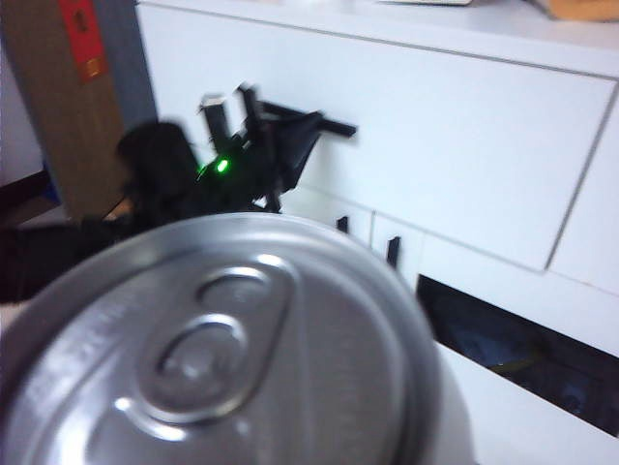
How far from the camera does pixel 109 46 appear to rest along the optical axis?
1290mm

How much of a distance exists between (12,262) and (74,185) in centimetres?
174.0

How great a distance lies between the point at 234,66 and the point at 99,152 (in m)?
1.588

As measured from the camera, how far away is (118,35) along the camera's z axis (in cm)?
124.7

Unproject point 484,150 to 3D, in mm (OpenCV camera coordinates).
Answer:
(164, -78, 428)

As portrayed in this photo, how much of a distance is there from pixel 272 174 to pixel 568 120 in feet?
0.912

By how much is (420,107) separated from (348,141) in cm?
10.4

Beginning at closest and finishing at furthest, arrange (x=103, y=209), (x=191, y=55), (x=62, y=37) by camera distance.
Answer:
(x=191, y=55) → (x=62, y=37) → (x=103, y=209)

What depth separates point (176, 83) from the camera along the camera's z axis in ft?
2.213

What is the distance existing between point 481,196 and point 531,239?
65 mm

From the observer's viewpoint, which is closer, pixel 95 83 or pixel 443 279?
pixel 443 279

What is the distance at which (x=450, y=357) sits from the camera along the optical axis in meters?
0.508

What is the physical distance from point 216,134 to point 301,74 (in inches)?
4.95

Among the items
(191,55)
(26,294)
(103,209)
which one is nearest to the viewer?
(26,294)

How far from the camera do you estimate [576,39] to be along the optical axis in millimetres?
358

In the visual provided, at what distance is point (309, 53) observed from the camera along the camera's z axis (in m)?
0.499

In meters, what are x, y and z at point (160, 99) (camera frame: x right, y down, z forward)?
(-0.253, -0.214, 0.720)

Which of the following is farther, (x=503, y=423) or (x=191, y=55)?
(x=191, y=55)

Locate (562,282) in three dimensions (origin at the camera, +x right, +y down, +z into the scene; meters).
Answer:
(0.248, 0.052, 0.444)

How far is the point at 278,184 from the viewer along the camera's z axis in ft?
1.587

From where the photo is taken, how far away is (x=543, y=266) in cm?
44.9

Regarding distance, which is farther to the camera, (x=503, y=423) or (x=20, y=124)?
(x=20, y=124)

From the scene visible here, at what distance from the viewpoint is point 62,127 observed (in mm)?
1730
